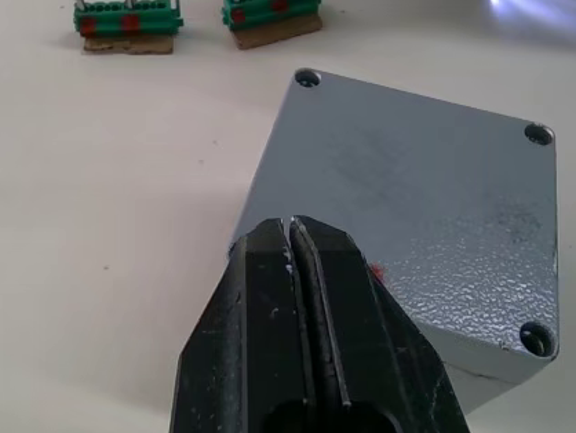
Taking depth into account, the point at x=554, y=235 and the point at x=306, y=316 are 93 millimeters apart.
In camera coordinates, the point at x=54, y=35 has a depth of 246 millimeters.
The camera's distance to the point at x=212, y=22 comes out to 258 millimeters.
The point at x=109, y=413 is at a depth of 160 millimeters.
The distance between the lens and the point at x=306, y=316 is 71 millimeters.
The depth of the point at x=554, y=235 is 139 millimeters.
The direct distance between the point at x=212, y=22 and the point at x=441, y=146 works out to 152 millimeters.
The picture puts the point at x=350, y=243 at a depth of 83 millimeters.
